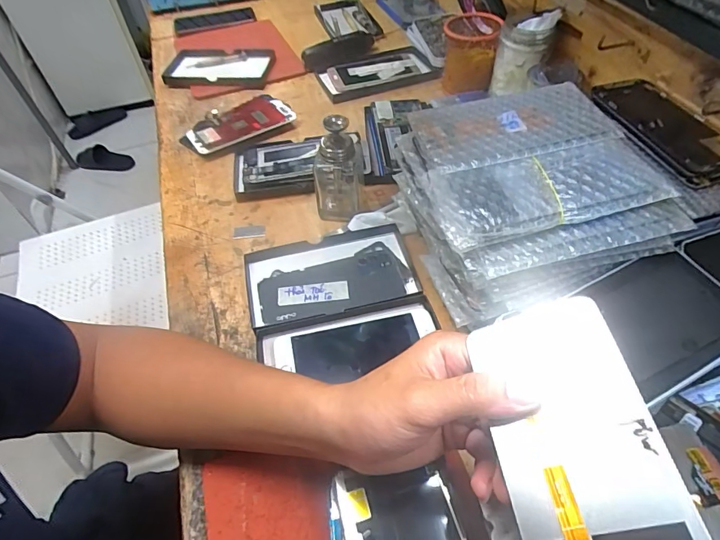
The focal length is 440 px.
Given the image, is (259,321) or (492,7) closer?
(259,321)

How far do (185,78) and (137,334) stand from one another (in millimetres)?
522

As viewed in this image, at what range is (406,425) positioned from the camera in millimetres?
236

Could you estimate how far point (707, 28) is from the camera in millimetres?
365

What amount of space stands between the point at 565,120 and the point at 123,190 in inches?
63.46

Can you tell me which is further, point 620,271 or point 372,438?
point 620,271

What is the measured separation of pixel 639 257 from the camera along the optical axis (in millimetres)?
375

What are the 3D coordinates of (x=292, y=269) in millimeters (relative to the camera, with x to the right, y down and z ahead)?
(-76, -1, 496)

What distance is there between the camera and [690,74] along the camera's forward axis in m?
0.450

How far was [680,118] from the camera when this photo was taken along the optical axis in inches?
18.59

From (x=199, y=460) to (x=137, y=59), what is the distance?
73.96 inches

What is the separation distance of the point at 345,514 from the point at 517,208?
0.830ft

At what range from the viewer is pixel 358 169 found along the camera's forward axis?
57.4 cm

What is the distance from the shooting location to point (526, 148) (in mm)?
384

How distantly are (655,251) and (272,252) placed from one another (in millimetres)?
371

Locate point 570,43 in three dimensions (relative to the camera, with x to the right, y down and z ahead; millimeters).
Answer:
(279, -301, 588)

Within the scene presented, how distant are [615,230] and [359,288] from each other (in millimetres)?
241

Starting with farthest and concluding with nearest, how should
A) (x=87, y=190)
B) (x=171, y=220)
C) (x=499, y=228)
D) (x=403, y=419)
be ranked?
(x=87, y=190)
(x=171, y=220)
(x=499, y=228)
(x=403, y=419)

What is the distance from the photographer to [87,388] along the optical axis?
34.7cm

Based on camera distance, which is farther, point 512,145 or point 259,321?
point 259,321

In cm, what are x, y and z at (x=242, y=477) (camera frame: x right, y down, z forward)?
(-9.4, 16.7, 35.5)

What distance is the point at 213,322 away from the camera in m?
0.455

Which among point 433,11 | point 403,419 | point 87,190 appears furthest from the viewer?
point 87,190
